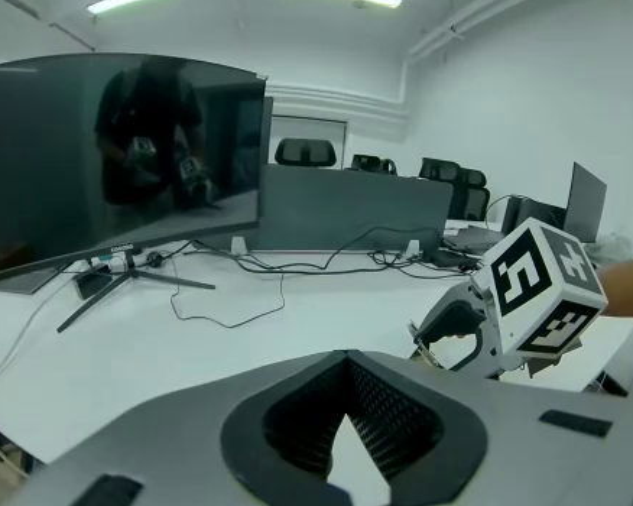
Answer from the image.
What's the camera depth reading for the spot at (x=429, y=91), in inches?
about 96.3 in
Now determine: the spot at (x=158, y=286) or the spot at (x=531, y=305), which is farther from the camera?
the spot at (x=158, y=286)
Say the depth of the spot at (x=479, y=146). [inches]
about 71.2 in
